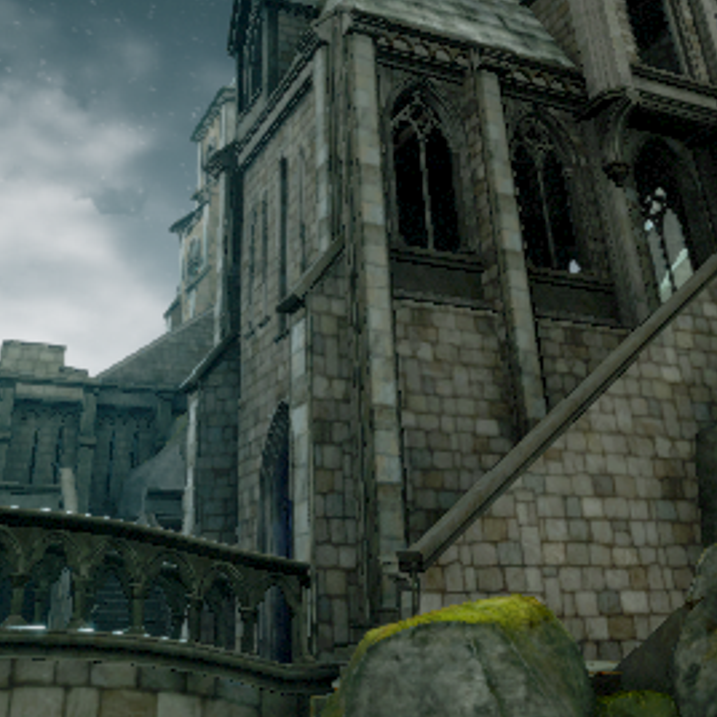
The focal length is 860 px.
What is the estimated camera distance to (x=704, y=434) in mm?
15631

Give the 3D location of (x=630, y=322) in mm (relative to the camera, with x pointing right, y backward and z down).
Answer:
(5905, -19332, -976)

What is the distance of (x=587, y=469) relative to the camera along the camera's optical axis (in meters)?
14.6

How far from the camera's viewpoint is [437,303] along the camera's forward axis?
17.0 m

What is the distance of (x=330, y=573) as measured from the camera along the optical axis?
1470 cm

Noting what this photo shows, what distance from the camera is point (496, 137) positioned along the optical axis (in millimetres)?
18495

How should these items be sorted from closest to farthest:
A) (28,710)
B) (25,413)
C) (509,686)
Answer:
1. (509,686)
2. (28,710)
3. (25,413)

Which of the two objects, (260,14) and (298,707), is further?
(260,14)

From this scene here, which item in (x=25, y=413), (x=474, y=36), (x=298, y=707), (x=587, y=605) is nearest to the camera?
(x=298, y=707)

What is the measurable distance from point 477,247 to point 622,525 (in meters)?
6.30

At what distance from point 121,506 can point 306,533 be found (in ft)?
61.0

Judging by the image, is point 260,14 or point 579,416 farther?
point 260,14

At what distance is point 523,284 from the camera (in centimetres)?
1767

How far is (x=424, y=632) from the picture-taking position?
9.35 meters

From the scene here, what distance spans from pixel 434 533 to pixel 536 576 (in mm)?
1724

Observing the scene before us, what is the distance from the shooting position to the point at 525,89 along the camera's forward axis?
785 inches

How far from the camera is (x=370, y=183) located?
16461 millimetres

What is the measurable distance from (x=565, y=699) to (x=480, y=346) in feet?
28.7

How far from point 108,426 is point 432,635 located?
25008mm

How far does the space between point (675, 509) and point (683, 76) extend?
1161cm

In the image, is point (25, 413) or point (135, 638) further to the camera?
point (25, 413)

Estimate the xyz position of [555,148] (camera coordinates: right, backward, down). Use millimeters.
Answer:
(4731, -20316, -5167)

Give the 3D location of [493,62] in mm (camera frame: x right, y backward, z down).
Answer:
(3088, -18756, -6803)
